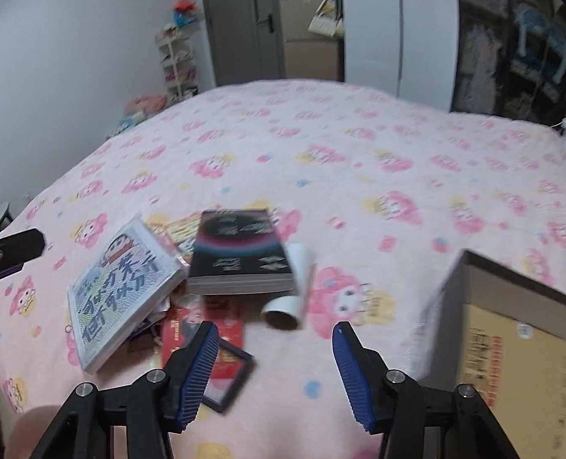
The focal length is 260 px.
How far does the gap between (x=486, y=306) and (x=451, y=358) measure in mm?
134

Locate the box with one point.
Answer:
(529, 370)

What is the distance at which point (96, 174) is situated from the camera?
57.4 cm

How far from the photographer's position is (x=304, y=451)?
165 mm

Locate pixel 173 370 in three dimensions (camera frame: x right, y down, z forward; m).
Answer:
(-0.036, 0.046, 0.070)

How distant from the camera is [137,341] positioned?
249mm

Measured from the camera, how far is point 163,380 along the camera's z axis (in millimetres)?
63

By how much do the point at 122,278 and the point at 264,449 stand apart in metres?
0.242

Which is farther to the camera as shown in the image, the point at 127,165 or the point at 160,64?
the point at 160,64

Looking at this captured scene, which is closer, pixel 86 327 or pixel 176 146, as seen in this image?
pixel 86 327

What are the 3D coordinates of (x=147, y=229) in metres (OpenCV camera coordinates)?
(-0.183, -0.004, 0.314)

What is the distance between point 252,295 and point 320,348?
10.1 centimetres

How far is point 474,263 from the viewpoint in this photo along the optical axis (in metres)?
0.202

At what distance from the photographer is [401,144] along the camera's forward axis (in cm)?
58.1

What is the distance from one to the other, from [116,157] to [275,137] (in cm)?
48.7

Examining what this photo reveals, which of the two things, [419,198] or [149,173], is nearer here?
[419,198]

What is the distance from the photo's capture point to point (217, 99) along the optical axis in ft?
3.203

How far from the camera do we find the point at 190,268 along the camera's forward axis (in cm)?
24.1
